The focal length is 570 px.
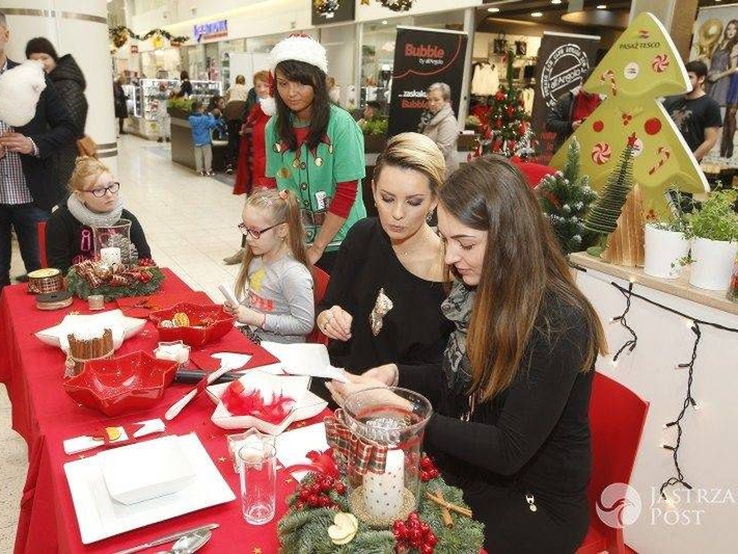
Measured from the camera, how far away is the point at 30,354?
1736mm

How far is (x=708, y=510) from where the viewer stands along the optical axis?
1938 mm

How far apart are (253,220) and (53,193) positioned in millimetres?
1708

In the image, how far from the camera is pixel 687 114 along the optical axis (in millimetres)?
4864

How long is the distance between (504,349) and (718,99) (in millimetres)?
6500

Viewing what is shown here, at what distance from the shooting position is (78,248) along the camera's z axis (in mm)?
2635

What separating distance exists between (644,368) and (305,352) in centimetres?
128

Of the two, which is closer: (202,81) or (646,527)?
(646,527)

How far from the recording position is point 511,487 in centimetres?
142

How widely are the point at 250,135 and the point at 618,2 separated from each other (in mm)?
6815

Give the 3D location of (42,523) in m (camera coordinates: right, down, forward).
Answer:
(-0.74, 0.56, 1.29)

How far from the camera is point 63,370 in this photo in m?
1.64

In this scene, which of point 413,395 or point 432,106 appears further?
point 432,106

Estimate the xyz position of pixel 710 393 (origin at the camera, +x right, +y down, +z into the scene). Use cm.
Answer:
(111, 38, 190)

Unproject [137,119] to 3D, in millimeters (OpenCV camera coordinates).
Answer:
(-7005, -4773, 17160)

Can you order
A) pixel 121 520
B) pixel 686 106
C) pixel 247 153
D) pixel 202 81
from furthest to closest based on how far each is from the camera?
pixel 202 81 > pixel 247 153 > pixel 686 106 > pixel 121 520

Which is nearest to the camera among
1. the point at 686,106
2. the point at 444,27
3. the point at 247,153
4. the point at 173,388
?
the point at 173,388

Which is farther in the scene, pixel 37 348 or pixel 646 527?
pixel 646 527

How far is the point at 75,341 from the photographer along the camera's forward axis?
5.11 feet

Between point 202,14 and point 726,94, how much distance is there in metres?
15.9

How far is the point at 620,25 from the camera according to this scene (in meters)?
11.1

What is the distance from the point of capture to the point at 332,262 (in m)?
2.88

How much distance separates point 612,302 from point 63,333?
1.98 meters
